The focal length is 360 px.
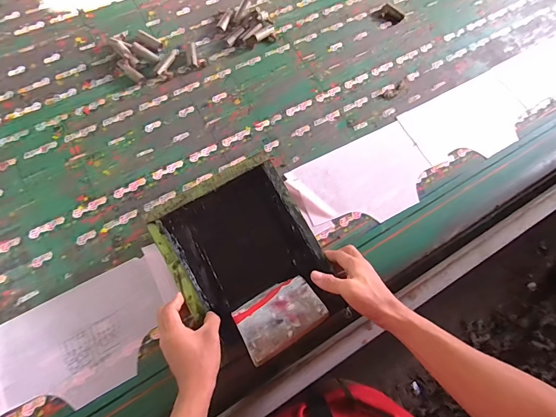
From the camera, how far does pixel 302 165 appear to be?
697mm

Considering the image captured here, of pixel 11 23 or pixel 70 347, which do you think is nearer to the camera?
pixel 70 347

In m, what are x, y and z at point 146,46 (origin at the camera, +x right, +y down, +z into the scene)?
(-0.286, -0.351, 0.732)

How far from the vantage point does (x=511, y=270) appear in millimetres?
1640

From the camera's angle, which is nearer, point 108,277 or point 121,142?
point 108,277

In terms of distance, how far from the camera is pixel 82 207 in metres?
0.635

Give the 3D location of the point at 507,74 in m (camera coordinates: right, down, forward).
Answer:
(0.521, -0.308, 0.810)

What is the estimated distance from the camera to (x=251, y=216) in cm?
61.8

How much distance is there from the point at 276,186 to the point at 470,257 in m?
0.387

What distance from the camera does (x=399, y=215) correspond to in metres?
0.681

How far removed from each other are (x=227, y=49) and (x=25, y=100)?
432mm

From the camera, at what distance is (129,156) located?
0.673 metres

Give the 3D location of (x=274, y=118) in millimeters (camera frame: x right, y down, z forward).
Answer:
(-9, -189, 731)

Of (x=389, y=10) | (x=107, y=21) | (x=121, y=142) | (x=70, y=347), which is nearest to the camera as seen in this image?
(x=70, y=347)

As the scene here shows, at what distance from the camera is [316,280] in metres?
0.517

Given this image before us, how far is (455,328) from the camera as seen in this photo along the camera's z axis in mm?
1575

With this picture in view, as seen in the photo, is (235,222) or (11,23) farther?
(11,23)

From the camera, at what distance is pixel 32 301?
0.581 meters

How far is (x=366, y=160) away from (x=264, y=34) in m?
0.367

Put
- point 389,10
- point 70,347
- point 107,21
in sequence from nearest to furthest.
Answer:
point 70,347, point 107,21, point 389,10

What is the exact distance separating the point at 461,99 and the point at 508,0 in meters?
0.369

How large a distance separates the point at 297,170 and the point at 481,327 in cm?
124.8

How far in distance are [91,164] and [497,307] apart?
1.689 meters
